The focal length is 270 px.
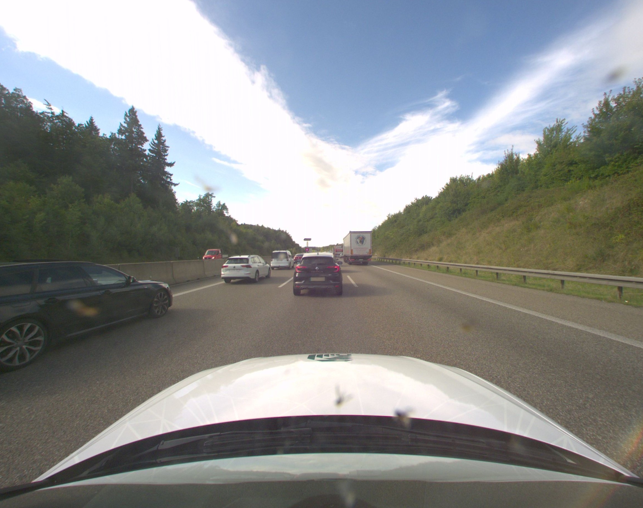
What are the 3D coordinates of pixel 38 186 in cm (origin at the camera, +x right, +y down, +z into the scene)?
(-4643, -1098, 4482)

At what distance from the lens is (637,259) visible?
10.7m

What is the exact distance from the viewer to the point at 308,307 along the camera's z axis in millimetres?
7544

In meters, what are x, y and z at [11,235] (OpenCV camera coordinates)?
(-28.95, -1.71, 25.61)

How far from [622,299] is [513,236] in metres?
16.0

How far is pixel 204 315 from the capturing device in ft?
22.6

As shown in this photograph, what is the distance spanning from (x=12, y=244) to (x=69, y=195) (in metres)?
14.1

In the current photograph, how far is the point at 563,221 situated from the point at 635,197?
3.82 meters

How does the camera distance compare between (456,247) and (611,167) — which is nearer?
(611,167)

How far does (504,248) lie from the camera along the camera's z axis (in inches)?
823

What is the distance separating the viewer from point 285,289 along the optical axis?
11287 millimetres

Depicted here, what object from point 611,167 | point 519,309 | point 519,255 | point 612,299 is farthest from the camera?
point 611,167

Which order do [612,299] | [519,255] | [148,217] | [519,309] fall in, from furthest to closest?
[148,217], [519,255], [612,299], [519,309]

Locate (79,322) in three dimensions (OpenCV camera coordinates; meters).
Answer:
(-4.07, 1.13, 4.60)

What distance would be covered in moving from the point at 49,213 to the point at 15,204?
3.80 meters

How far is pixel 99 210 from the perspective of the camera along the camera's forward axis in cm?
4189

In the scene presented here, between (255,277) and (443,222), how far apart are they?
1672 inches

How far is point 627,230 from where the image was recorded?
12.8 meters

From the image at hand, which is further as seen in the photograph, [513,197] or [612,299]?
[513,197]

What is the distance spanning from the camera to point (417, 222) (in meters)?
56.6

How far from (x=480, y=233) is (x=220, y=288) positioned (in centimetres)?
2752

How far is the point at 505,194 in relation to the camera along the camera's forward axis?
3434 cm

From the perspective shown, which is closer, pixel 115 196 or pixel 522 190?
pixel 522 190
